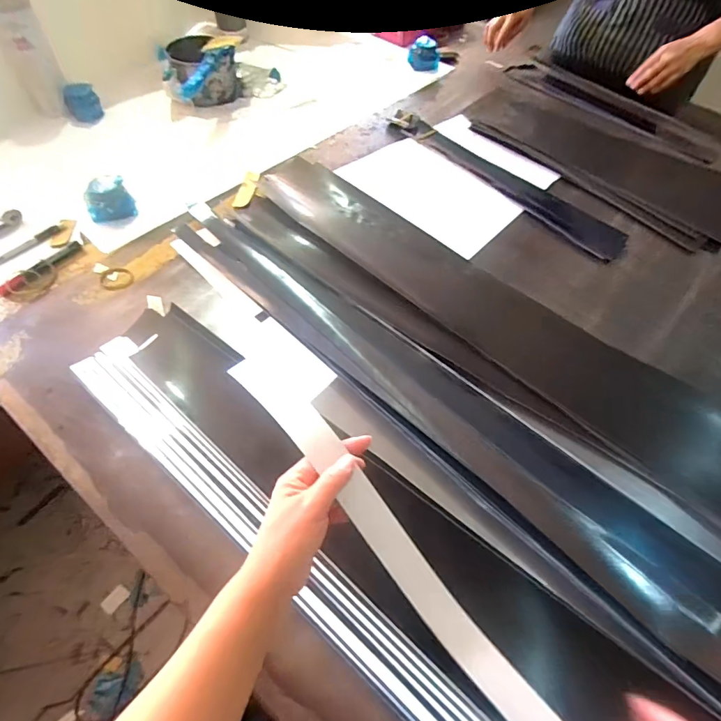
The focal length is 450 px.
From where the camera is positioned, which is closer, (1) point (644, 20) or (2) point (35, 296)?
(2) point (35, 296)

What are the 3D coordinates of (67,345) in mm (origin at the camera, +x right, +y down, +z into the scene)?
(-423, -22, 653)

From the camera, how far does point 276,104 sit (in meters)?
1.003

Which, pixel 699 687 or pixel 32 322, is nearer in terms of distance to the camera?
pixel 699 687

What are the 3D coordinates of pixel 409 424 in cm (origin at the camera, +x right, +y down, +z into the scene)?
(6.4, 8.4, 59.0)

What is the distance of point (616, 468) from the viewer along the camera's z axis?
580mm

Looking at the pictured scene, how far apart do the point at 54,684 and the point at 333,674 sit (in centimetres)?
121.5

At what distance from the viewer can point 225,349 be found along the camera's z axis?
618mm

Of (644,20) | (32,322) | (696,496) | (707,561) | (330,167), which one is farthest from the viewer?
(644,20)

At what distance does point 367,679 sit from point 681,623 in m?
0.335

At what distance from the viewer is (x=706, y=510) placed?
0.603m

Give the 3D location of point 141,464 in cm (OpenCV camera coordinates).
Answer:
(-27.8, 13.2, 57.5)

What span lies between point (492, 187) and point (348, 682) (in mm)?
828

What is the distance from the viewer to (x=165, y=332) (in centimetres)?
63.1

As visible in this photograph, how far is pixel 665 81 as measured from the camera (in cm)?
93.3

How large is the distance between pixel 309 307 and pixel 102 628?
1118 mm

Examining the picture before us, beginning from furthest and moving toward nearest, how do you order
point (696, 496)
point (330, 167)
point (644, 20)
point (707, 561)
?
point (644, 20) > point (330, 167) > point (696, 496) > point (707, 561)

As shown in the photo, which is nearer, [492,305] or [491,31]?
[492,305]

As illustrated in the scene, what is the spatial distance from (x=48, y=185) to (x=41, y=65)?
299mm

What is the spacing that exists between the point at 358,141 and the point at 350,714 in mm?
943

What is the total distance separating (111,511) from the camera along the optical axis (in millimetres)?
545

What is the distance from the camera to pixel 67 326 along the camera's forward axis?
2.207 feet

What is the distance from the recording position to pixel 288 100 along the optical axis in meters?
1.008
